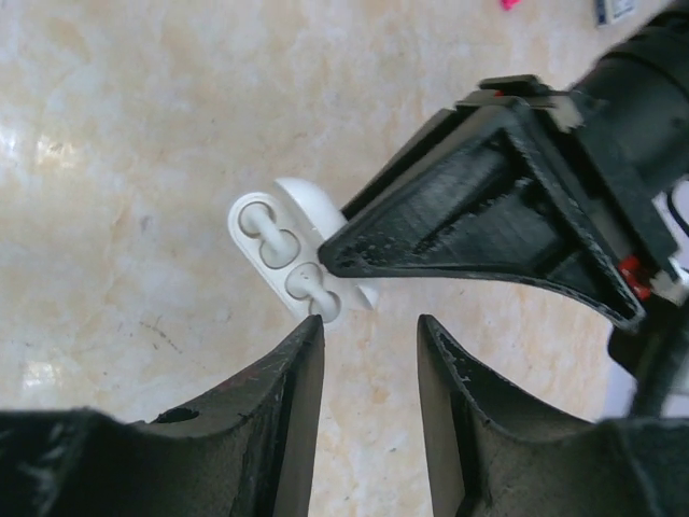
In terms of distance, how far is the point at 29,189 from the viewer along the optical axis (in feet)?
0.816

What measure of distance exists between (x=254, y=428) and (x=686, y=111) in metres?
0.175

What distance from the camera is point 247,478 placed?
0.062m

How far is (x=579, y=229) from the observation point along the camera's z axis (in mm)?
154

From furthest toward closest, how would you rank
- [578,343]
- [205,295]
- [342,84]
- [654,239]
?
[578,343]
[342,84]
[205,295]
[654,239]

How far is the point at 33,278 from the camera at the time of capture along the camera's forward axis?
25.4 centimetres

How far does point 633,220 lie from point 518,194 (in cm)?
4.0

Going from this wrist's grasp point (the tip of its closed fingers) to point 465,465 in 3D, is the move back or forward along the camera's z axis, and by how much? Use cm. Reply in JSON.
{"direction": "back", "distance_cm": 7.9}

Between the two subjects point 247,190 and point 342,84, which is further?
point 342,84

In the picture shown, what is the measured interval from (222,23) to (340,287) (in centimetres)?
19.9

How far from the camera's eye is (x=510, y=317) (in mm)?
487

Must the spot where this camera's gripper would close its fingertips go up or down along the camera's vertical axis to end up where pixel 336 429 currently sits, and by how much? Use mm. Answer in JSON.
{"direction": "down", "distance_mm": 115}

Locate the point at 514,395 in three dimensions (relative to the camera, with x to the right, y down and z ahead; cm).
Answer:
(3.1, 2.5, 8.3)

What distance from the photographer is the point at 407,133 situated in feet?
1.246

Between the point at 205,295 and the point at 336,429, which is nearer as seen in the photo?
the point at 205,295

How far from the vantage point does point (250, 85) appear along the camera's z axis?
0.304 m

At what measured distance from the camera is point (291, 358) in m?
0.104

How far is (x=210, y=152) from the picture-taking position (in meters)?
0.296

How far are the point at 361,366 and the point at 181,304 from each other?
0.506 ft

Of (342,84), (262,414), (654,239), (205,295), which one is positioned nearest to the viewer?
(262,414)

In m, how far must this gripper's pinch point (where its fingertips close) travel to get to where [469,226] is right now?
0.052

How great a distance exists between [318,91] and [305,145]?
0.132 ft

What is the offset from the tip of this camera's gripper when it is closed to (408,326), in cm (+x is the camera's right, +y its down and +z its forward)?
(4.8, 3.8, 25.7)

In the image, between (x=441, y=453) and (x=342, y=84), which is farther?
(x=342, y=84)

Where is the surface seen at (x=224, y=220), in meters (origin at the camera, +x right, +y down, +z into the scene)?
(-0.076, -0.024, 0.305)

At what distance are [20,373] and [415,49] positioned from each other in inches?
13.55

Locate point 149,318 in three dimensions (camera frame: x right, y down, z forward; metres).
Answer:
(-0.116, 0.036, 0.288)
